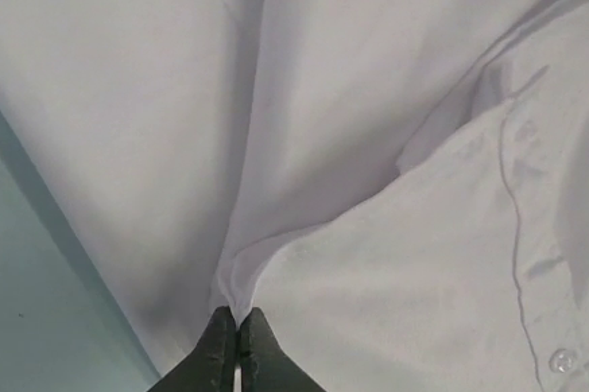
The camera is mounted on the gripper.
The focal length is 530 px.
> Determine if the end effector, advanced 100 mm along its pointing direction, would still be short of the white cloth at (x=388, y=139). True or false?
False
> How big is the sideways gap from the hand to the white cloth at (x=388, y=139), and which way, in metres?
That's 0.049 m to the right.
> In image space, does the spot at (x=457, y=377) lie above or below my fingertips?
In the picture, the spot at (x=457, y=377) is below the fingertips.
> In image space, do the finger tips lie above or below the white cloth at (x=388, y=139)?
The finger tips appear below the white cloth at (x=388, y=139) in the 2D image.
